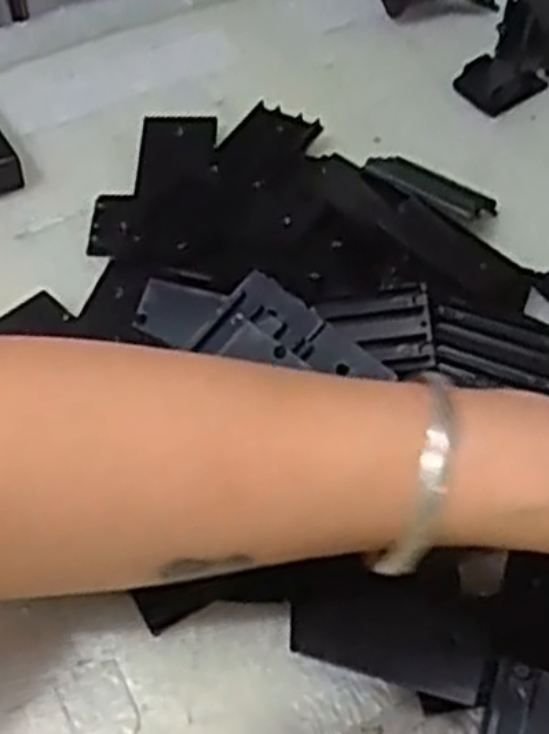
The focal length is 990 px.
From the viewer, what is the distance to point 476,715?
306 mm

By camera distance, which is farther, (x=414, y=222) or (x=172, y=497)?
(x=414, y=222)

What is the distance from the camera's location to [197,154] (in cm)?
46.3

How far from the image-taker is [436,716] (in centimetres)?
30.7

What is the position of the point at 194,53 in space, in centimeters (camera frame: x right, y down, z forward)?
(-4.3, -16.4, 52.6)

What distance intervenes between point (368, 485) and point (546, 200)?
0.810 feet

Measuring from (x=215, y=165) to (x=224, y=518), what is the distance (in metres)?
0.242

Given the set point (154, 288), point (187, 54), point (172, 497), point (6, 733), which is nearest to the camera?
point (172, 497)

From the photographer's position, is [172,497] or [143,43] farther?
[143,43]

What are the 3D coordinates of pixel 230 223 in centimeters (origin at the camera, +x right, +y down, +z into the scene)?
(-1.9, -6.0, 41.8)

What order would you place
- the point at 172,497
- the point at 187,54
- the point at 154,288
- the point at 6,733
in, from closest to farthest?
the point at 172,497, the point at 6,733, the point at 154,288, the point at 187,54

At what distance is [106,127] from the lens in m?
0.478

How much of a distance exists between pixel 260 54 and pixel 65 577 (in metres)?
0.351

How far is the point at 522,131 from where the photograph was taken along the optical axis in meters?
0.489

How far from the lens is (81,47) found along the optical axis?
53.4 centimetres

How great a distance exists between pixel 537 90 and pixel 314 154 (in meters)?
0.126

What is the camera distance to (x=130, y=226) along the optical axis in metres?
0.423

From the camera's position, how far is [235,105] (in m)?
0.506

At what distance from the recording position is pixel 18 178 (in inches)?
17.90

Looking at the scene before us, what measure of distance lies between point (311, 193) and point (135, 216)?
7.7 centimetres

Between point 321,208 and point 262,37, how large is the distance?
0.160m

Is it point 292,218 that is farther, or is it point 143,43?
point 143,43

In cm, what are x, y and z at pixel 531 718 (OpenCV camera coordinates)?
(7.9, 10.8, 30.3)
